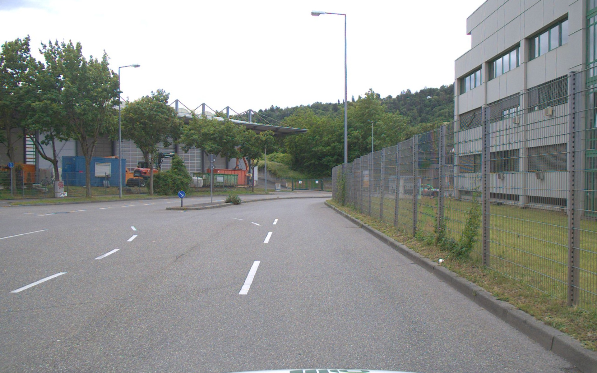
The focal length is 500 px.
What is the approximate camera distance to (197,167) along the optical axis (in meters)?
79.1

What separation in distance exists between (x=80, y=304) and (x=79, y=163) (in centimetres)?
4932

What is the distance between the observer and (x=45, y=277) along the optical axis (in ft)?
25.5

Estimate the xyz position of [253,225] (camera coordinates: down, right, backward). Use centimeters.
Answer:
(141, -176, -1779)

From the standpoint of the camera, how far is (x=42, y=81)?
1502 inches

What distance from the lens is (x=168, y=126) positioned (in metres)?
49.0

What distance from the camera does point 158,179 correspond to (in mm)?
52312

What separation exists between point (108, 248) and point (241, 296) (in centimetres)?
564

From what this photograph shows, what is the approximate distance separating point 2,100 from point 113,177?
15.5m

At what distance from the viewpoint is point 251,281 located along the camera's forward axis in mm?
7792

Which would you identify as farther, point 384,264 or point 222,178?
point 222,178

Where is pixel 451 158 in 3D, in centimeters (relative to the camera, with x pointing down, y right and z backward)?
(-46, 293, -997)

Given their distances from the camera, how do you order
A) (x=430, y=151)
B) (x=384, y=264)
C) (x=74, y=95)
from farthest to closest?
(x=74, y=95) > (x=430, y=151) > (x=384, y=264)

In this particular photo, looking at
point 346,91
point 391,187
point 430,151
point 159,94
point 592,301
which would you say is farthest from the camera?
point 159,94

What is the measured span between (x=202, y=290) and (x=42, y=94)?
3818 centimetres

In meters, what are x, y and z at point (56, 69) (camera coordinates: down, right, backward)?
(-8.22, -18.70, -38.01)

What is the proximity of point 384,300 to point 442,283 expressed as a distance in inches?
62.4

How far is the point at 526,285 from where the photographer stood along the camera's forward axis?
6.59 m

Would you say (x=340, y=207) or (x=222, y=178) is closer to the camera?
(x=340, y=207)

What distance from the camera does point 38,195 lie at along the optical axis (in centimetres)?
4359

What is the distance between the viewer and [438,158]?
10880 millimetres

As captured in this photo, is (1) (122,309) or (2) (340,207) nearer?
(1) (122,309)

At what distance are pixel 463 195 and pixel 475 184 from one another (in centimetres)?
69
